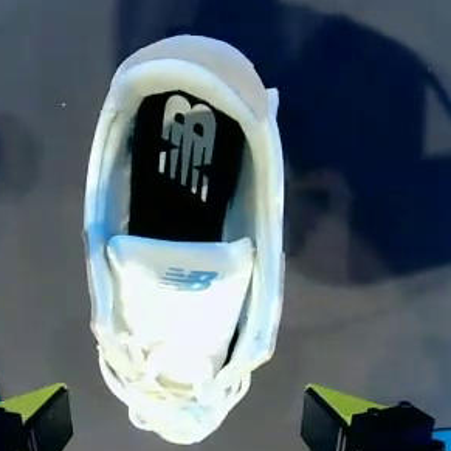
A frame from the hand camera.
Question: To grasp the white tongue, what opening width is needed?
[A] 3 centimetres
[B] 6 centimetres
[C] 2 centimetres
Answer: [B]

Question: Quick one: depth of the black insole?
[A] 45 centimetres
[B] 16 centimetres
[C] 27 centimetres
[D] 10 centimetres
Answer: [B]

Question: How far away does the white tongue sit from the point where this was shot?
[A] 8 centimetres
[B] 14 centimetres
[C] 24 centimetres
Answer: [B]

